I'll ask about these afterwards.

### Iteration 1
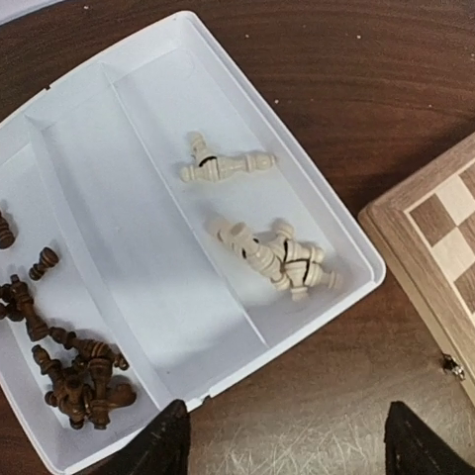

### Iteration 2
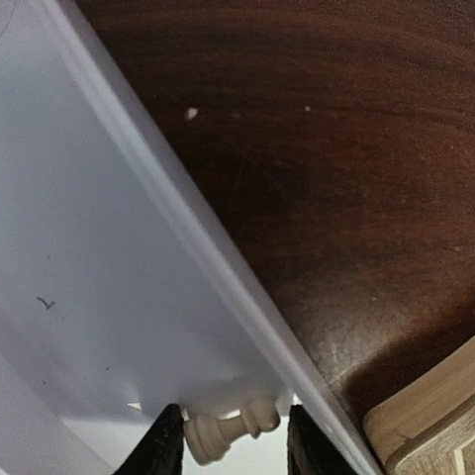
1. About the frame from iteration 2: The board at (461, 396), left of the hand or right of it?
The answer is right.
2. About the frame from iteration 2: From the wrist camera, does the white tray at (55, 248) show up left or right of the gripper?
Looks like left.
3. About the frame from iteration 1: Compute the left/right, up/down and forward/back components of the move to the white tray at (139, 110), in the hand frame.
Move the gripper 0.126 m left, 0.090 m up and 0.208 m forward.
